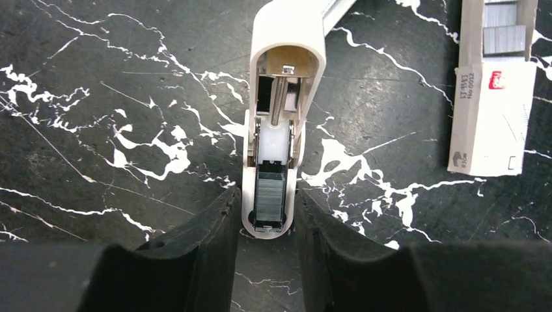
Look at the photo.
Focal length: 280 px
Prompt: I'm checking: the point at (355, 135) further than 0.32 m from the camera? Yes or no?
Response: No

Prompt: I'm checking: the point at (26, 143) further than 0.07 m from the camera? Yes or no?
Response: Yes

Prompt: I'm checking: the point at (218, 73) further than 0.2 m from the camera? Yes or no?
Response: No

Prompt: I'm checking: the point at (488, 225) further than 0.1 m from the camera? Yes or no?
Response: Yes

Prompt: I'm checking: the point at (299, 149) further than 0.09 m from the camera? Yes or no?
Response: Yes

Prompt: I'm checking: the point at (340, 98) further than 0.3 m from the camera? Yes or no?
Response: No

